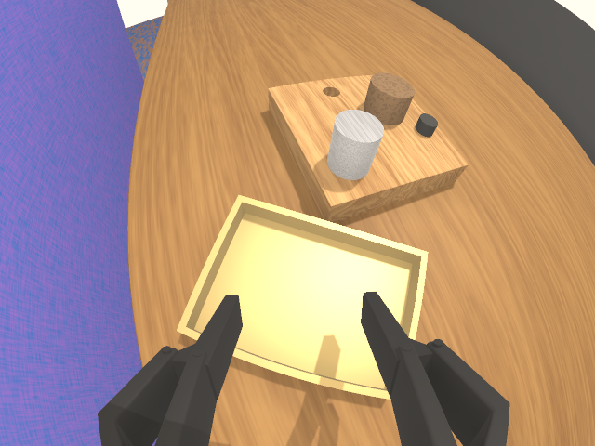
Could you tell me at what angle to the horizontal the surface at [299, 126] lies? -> 0 degrees
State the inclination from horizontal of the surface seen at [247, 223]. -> 0 degrees
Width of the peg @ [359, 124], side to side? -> 4 centimetres
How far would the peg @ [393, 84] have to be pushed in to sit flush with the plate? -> 4 centimetres
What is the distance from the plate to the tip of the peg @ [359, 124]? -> 5 centimetres
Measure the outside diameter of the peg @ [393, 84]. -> 5 centimetres
